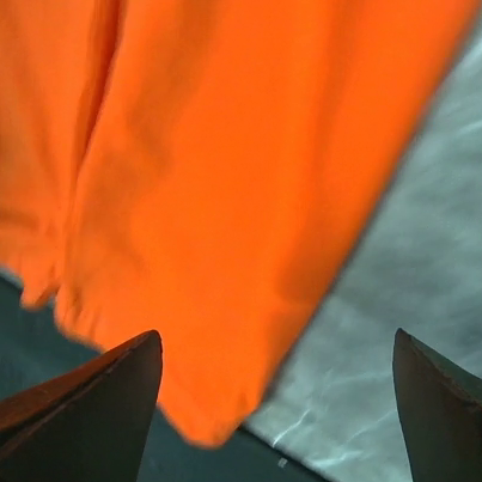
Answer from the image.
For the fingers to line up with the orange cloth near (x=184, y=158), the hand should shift 38 mm left.
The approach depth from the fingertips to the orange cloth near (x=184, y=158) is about 75 mm.
